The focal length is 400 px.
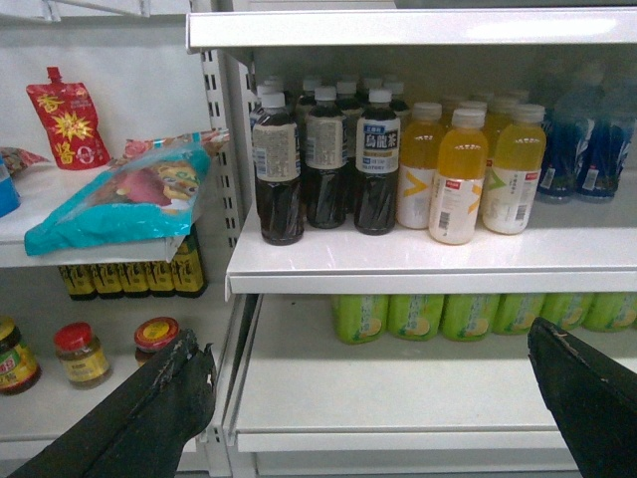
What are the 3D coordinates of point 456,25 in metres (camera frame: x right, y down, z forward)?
(0.128, -0.215, 0.389)

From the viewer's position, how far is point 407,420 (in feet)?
2.08

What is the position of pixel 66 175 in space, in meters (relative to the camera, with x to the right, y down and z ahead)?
(-0.476, -0.127, 0.735)

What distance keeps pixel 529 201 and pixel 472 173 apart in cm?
11.9

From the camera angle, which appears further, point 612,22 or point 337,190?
point 337,190

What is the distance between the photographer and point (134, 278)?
89.3 cm

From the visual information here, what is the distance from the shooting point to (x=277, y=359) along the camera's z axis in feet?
2.47

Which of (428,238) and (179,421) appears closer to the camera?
(179,421)

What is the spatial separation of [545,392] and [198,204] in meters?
0.61

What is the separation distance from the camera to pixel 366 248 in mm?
588

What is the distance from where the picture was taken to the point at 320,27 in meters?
0.39

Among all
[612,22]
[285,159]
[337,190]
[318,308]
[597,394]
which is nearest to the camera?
[597,394]

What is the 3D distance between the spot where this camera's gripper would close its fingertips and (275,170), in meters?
0.47

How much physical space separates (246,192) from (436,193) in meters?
0.47

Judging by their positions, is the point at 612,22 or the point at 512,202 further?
the point at 512,202

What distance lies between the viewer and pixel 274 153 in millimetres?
531

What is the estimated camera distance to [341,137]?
0.58 metres

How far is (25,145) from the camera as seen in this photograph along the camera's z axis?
774mm

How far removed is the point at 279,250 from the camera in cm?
58.9

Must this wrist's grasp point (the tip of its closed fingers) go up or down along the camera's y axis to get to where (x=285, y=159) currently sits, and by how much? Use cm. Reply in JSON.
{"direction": "up", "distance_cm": 13.7}

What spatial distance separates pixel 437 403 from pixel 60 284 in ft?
2.88

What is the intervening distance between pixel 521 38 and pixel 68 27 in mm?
729

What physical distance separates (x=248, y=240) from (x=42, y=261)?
0.863 ft

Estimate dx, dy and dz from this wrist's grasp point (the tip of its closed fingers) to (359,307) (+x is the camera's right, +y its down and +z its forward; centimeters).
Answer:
(5.5, 9.1, 63.0)

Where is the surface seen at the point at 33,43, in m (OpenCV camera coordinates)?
(-0.515, -0.356, 0.708)

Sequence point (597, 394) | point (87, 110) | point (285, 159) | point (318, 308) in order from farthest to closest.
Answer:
point (318, 308) > point (87, 110) > point (285, 159) > point (597, 394)

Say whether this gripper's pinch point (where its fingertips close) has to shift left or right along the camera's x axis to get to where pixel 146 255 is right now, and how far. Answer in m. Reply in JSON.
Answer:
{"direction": "left", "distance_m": 0.234}
